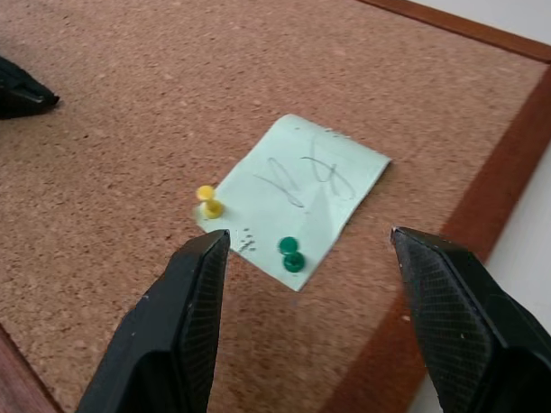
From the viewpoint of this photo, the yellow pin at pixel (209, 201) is 131 mm away.
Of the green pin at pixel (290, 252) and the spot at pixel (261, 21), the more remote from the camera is the spot at pixel (261, 21).
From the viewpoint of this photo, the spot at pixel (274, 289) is 117 mm away.
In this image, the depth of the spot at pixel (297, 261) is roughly 120 mm.
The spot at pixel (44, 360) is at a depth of 104 mm.
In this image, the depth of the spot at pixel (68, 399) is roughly 97 mm.
